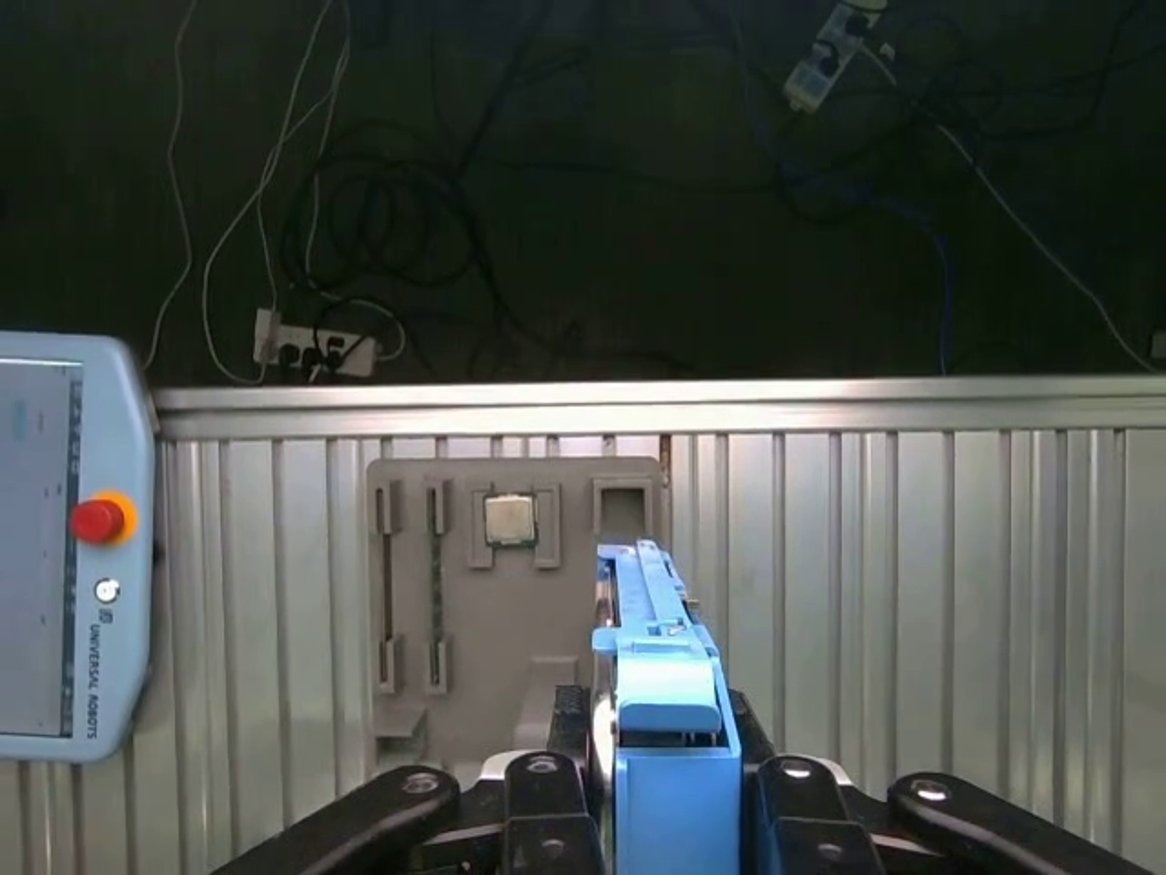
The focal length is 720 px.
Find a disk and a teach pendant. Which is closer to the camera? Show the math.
Disk: at (667, 730), depth ~ 12.0 cm
Teach pendant: at (57, 549), depth ~ 49.1 cm
Compare the depths: 12.0 < 49.1
Closer: disk
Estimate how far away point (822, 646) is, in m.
0.513
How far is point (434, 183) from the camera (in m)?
1.329
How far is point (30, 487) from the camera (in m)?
0.490
